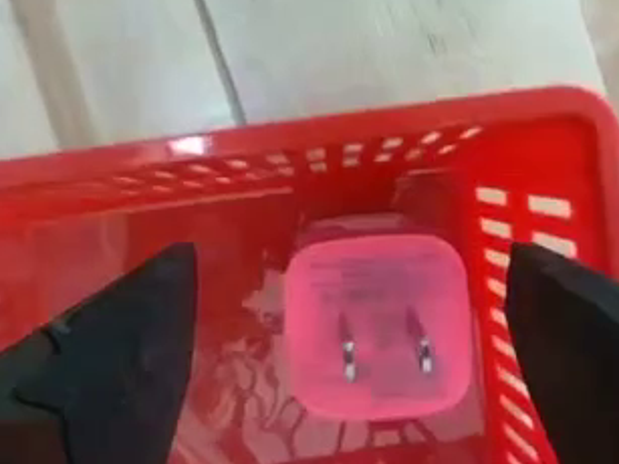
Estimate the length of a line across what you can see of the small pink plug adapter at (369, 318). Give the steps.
True span ≈ 3.6 cm
Endpoints: (283, 318), (472, 318)
Span in pixels = 472 - 283 = 189 px
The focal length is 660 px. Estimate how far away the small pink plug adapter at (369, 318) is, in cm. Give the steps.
Depth = focal length * true span / span in pixels = 660 * 3.6 / 189 = 12.6 cm
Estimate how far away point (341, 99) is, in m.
0.16
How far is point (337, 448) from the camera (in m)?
0.17
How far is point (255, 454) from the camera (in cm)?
16.5
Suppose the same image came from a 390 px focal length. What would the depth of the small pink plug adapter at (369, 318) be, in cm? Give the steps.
Depth = focal length * true span / span in pixels = 390 * 3.6 / 189 = 7.4 cm
